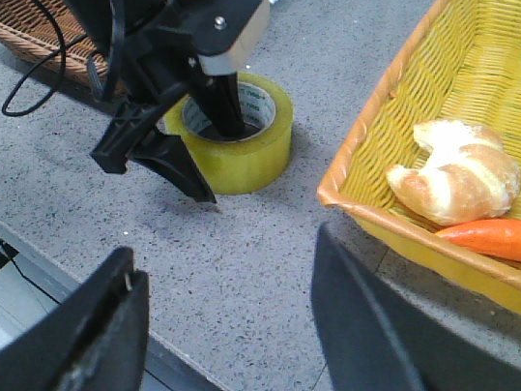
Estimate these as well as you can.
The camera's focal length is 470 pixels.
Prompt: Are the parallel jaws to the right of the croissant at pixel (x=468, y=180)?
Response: No.

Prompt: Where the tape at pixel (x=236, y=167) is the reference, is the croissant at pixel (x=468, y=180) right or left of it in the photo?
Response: Right.

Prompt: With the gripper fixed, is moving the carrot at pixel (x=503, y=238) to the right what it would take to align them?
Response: No.

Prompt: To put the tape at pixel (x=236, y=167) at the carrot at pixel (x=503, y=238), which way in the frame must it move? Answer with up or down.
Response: Down.

